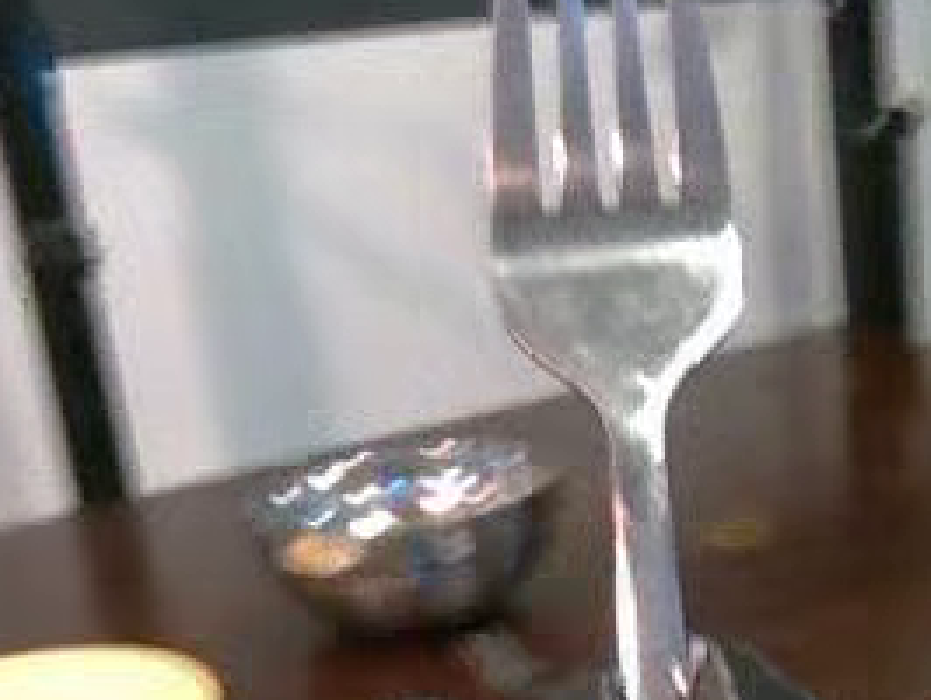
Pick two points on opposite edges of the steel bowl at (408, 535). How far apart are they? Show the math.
True span ≈ 13.5 cm
Edges: (269, 553), (550, 518)
Apparent span = sqrt((550 - 269)^2 + (553 - 518)^2) = 283 px
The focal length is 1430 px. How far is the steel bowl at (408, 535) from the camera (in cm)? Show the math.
Distance from the camera = focal length * true span / apparent span = 1430 * 13.5 / 283 = 68.2 cm
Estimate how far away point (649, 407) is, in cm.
12.7
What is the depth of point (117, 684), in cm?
62.2
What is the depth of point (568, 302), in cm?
13.2
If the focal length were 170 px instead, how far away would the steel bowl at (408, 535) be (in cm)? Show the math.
Distance from the camera = focal length * true span / apparent span = 170 * 13.5 / 283 = 8.1 cm
